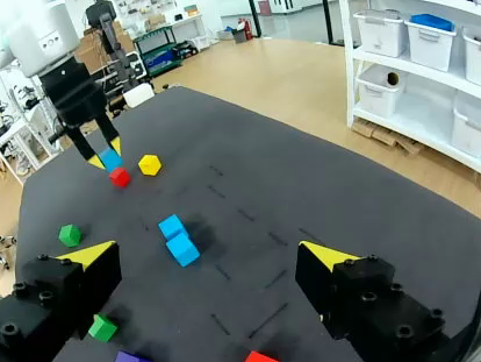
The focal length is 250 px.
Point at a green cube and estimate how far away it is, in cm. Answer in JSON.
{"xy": [101, 329], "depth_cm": 23.2}
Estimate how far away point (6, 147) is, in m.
2.235
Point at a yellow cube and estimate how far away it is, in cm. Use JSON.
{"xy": [151, 164], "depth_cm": 49.0}
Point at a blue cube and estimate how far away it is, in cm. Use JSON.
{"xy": [181, 248], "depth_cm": 30.9}
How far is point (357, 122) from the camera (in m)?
1.508
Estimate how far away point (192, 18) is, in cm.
400.1
